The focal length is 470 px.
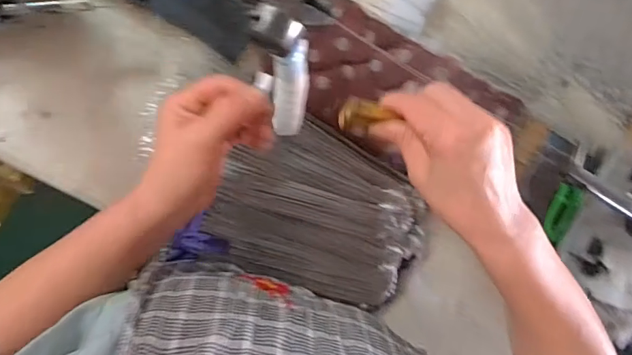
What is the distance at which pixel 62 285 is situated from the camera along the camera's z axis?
1.089ft

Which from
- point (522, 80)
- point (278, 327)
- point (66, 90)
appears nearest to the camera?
point (278, 327)

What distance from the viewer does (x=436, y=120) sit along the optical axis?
0.318m

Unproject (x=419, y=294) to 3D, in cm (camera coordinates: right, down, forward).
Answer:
(12.2, 13.8, 55.0)

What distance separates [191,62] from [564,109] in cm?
41.3

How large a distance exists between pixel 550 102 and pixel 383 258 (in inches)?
10.33

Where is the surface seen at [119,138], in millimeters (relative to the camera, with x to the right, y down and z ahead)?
(-203, -40, 482)

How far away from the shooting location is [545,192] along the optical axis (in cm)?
48.4

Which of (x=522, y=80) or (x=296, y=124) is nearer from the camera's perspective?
(x=296, y=124)

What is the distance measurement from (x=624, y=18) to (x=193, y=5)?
0.459 meters

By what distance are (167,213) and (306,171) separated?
167 millimetres

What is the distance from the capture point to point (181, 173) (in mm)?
326

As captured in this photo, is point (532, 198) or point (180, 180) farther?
point (532, 198)

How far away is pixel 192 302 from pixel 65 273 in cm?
10.1

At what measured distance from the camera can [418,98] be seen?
0.330 meters

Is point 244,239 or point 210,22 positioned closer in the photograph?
point 210,22

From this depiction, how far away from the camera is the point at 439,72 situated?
1.443ft

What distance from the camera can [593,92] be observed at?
52.9 centimetres

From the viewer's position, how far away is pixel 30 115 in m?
0.456

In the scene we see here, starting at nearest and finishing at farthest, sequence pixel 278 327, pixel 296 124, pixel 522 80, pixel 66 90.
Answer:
1. pixel 278 327
2. pixel 296 124
3. pixel 66 90
4. pixel 522 80

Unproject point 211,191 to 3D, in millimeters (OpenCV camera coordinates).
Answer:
(-81, 11, 362)

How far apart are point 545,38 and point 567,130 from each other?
10.6 centimetres

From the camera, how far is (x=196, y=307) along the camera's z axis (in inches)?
12.22
